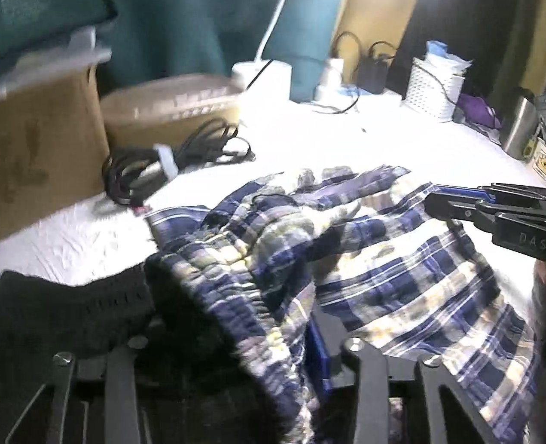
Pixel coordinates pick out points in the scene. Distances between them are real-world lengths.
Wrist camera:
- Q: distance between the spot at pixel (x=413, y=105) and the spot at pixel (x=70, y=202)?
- I'd say 62.5 cm.
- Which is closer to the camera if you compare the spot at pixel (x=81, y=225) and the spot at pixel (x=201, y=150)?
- That's the spot at pixel (x=81, y=225).
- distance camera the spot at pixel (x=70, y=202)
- 19.1 cm.
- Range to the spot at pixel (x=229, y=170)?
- About 25.3 cm from the camera.
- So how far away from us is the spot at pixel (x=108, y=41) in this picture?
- The spot at pixel (x=108, y=41) sits about 22.2 cm away.
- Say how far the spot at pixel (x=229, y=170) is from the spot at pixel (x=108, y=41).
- approx 23.7 cm
